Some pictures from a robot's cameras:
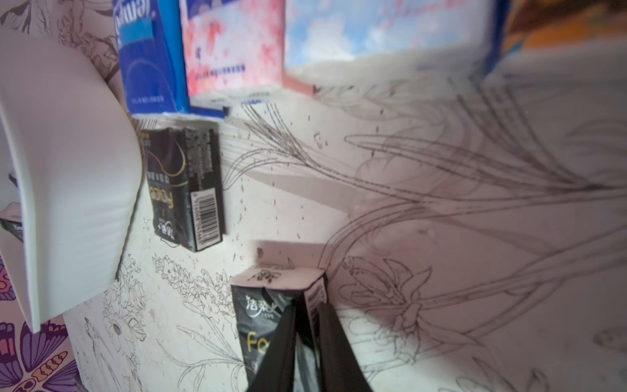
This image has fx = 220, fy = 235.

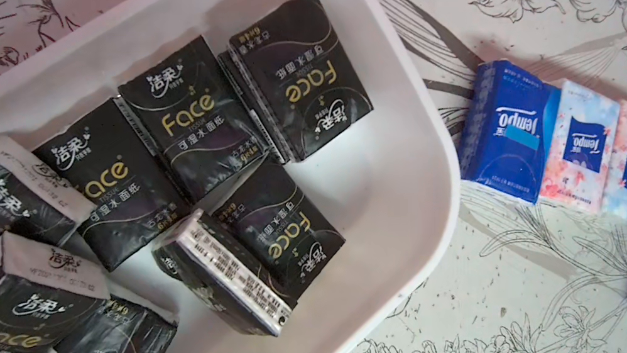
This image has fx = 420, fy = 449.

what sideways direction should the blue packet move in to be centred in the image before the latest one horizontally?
Right.

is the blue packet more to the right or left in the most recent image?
Right.

